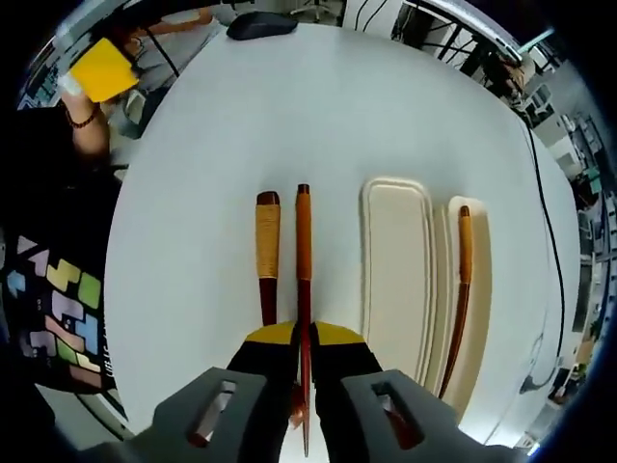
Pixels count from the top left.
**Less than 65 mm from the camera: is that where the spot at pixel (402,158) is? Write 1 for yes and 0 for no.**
0

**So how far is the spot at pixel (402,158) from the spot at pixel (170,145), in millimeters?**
200 mm

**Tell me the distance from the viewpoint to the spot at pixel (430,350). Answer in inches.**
4.5 in

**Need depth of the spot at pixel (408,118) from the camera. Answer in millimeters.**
153 mm

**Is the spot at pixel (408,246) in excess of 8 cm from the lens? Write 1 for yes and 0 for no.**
1

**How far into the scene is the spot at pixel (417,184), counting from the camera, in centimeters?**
13.5 cm

